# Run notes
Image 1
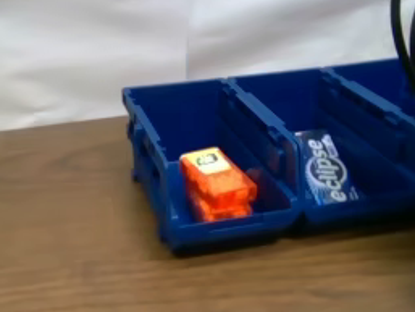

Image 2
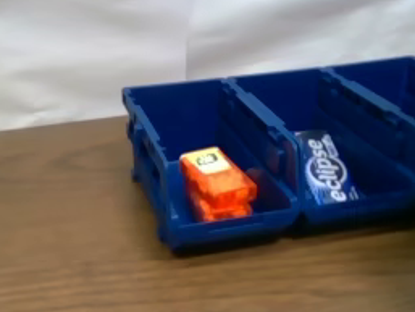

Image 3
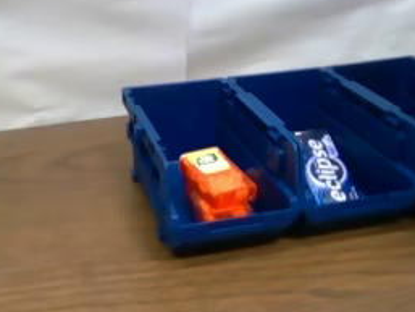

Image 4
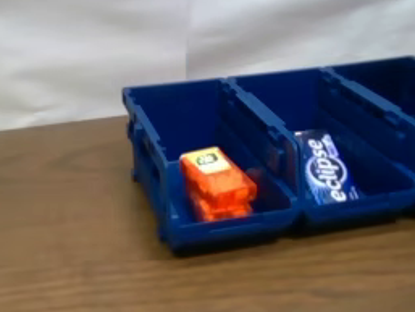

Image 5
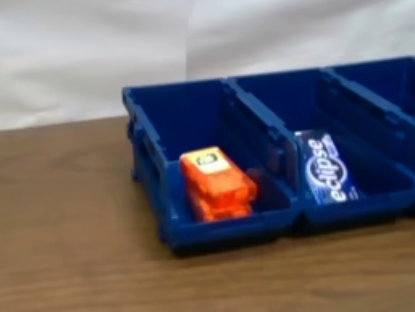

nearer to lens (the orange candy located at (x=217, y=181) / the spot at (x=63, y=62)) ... the orange candy located at (x=217, y=181)
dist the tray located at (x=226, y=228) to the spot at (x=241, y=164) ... 3.9 in
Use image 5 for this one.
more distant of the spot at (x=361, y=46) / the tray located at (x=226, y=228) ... the spot at (x=361, y=46)
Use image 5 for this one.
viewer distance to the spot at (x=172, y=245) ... 15.1 in
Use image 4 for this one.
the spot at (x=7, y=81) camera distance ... 22.2 in
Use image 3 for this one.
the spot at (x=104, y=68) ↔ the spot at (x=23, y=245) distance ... 10.3 in
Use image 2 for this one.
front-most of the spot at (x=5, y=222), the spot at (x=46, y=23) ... the spot at (x=5, y=222)
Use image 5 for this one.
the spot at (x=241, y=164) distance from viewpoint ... 18.5 in
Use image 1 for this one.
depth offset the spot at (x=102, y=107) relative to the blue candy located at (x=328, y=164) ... 6.8 in
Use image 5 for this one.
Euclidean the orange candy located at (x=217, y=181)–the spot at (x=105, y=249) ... 4.0 in
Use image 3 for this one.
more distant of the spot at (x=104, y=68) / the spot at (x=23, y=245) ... the spot at (x=104, y=68)
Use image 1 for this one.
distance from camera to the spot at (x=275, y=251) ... 16.0 in
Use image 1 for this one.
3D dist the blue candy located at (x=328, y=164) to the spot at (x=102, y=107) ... 11.3 in
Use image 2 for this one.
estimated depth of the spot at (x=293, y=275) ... 15.1 in
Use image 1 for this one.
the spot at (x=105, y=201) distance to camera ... 18.2 in
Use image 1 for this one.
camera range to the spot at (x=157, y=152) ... 14.8 in
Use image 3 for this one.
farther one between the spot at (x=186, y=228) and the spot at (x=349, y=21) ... the spot at (x=349, y=21)
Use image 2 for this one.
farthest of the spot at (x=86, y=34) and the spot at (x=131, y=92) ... the spot at (x=86, y=34)
